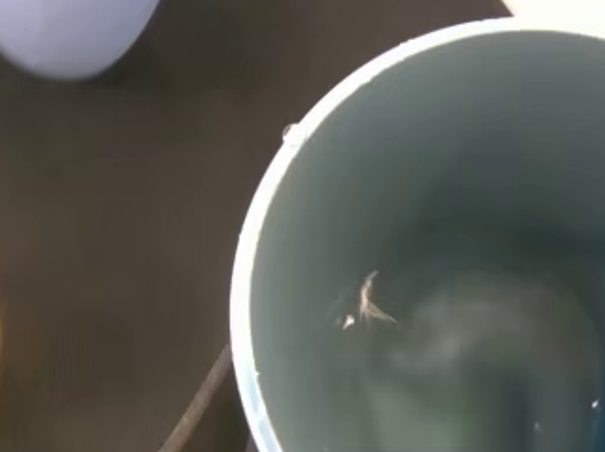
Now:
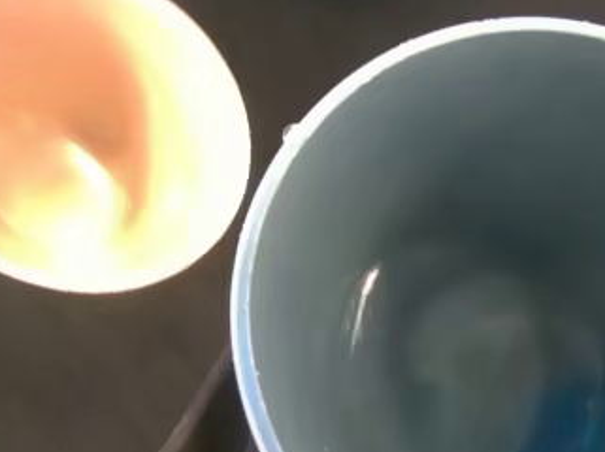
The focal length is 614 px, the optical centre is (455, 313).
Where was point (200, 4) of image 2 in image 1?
[11, 135]
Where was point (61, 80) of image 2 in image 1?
out of view
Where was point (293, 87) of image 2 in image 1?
[133, 190]
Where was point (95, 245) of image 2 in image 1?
out of view
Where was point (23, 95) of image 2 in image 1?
out of view
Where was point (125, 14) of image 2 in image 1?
out of view
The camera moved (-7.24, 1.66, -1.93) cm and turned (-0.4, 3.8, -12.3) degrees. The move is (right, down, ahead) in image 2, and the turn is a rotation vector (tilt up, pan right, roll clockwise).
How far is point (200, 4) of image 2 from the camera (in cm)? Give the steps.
Same point in image 1: (11, 135)
Lens distortion: too large to triangulate
Estimated depth ≈ 25.9 cm
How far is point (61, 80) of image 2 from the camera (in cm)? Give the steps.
Same point in image 1: out of view, so can't triangulate
Estimated depth ≈ 19.7 cm
